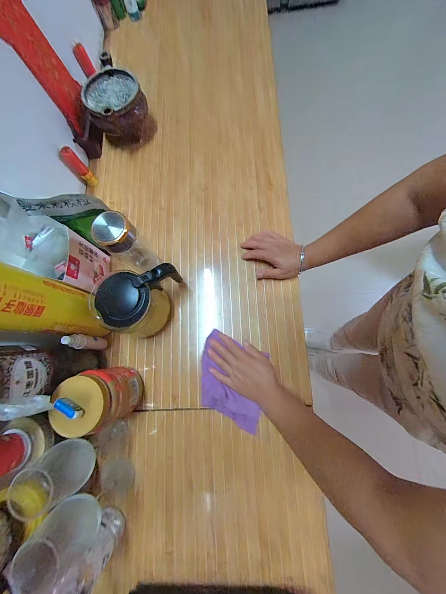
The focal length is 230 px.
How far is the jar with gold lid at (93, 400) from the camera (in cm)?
42.4
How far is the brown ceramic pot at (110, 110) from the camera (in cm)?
60.8
